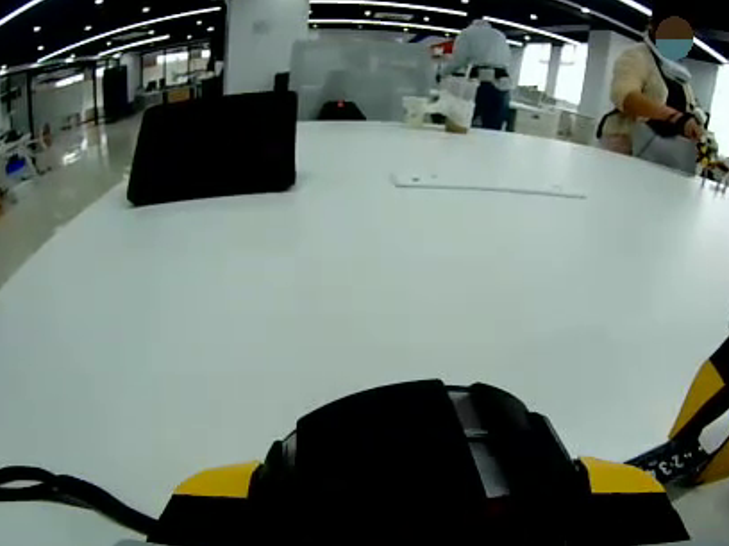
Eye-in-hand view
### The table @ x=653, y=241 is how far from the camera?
~0.386 meters

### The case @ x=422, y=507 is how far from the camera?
~0.064 meters

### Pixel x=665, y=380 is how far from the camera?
~0.183 meters

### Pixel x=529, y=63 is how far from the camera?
~4.916 meters

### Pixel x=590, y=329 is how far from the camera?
~0.235 meters

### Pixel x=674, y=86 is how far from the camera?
~1.038 meters

